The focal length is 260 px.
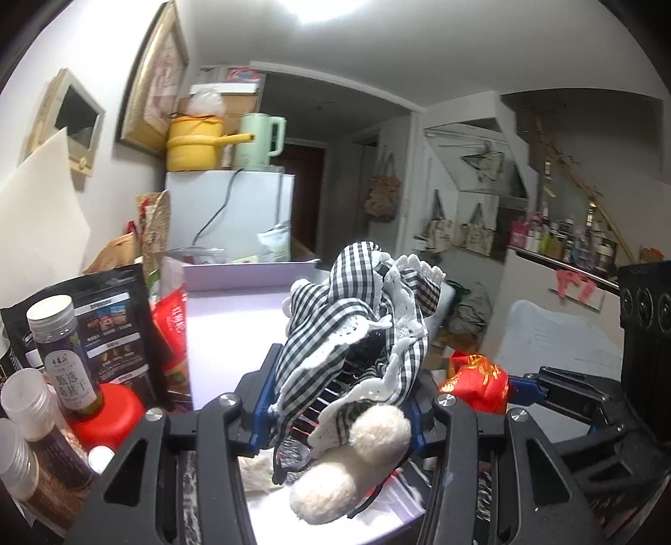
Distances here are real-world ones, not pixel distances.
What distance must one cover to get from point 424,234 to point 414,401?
7.129ft

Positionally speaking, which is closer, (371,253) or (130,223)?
(371,253)

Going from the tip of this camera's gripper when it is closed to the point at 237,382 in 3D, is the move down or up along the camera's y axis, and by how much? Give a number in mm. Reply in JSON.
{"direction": "down", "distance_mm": 110}

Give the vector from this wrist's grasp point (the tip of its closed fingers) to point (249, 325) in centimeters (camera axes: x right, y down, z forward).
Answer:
(-13.6, 3.2, 26.4)

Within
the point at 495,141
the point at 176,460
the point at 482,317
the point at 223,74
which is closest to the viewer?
the point at 176,460

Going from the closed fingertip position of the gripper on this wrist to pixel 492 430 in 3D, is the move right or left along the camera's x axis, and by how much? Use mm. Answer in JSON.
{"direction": "right", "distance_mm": 52}

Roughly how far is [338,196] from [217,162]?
2858 millimetres

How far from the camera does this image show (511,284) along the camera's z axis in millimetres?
1473

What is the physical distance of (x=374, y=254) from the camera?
10.6cm

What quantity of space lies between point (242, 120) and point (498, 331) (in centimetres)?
198.5

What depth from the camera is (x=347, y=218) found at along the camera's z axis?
11.271 feet

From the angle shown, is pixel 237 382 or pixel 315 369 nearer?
pixel 315 369

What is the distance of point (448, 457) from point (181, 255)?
0.578 metres

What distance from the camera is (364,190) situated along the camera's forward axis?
3.050 m

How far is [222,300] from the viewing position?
39.9 cm

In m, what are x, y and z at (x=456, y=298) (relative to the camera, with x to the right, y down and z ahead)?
(1.059, 0.134, 2.050)

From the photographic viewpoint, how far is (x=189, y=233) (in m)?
0.860

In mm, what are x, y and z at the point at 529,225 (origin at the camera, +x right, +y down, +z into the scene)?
(1353, -399, 1378)

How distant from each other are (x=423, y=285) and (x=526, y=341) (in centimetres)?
64.5

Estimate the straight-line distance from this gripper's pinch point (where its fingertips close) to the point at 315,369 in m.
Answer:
0.060

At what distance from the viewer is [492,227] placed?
7.691 feet

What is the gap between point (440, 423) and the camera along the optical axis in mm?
69

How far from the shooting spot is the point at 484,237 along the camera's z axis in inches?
91.32

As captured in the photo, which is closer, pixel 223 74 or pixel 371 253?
pixel 371 253

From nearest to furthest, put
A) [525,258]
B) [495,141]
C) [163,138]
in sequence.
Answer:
[163,138] → [525,258] → [495,141]

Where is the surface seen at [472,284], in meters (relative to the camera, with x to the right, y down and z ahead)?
(1.270, 0.007, 2.132)

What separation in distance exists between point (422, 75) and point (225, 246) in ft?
5.205
